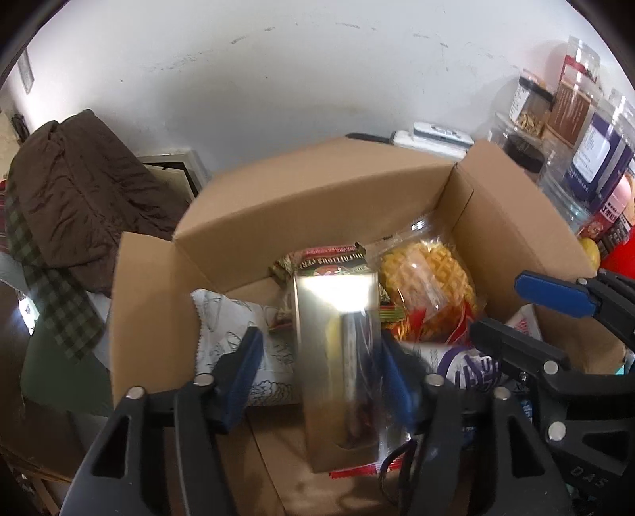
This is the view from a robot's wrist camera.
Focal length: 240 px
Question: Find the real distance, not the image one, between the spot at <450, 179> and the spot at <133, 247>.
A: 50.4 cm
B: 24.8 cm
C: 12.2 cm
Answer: B

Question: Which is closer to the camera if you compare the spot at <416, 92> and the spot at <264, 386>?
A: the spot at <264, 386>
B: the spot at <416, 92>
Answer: A

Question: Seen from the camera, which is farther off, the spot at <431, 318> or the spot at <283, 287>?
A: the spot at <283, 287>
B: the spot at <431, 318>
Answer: A

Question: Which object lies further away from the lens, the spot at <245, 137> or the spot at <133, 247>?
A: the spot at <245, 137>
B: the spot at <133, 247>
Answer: A

